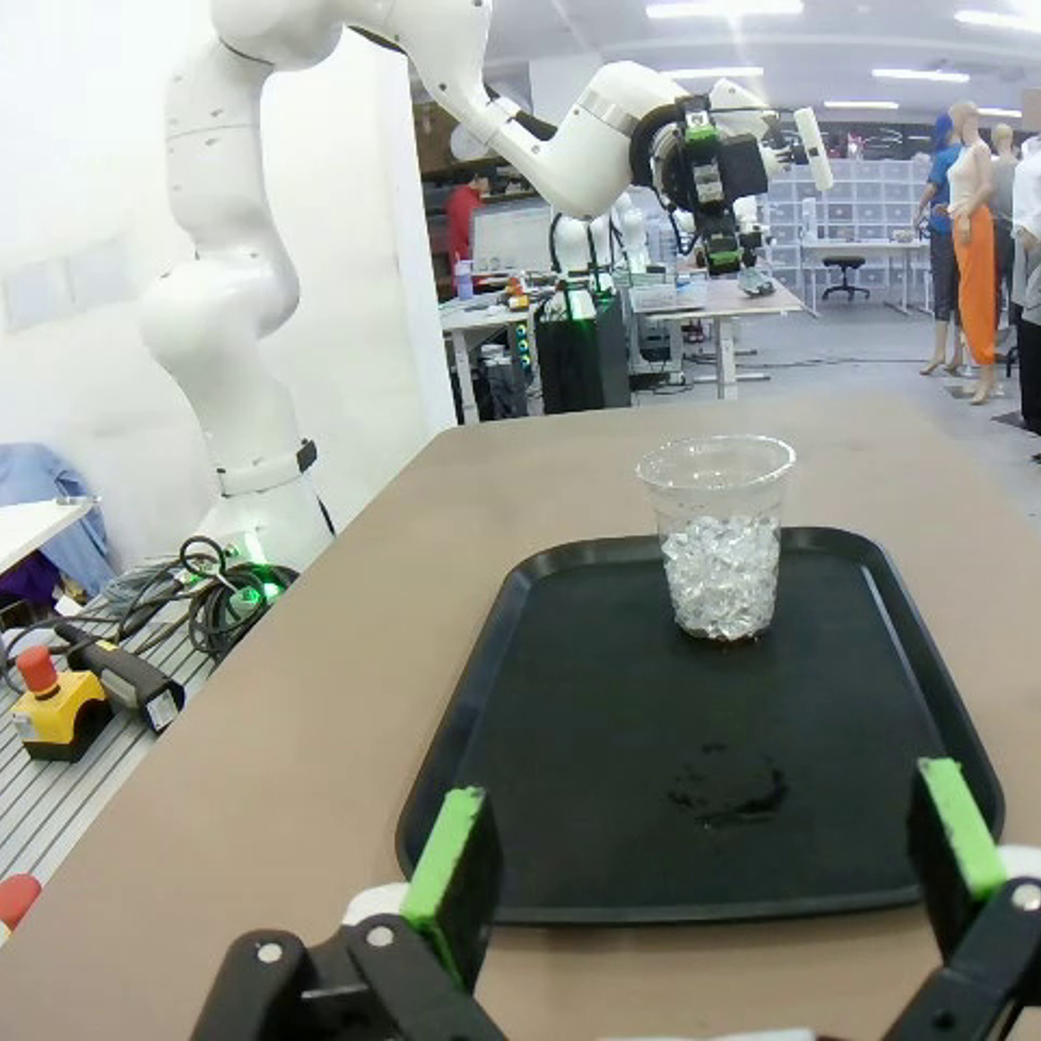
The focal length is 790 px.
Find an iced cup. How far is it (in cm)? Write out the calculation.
Position in the image: (714, 541)
Edge pixels: (716, 437), (716, 640)
Size in the image = 640 - 437 = 203 px
Real size: about 11.6 cm
Depth = focal length * real size / size in the image = 790 * 11.6 / 203 = 45.1 cm
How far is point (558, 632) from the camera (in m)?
0.480
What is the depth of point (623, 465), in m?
0.772
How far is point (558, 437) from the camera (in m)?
0.893
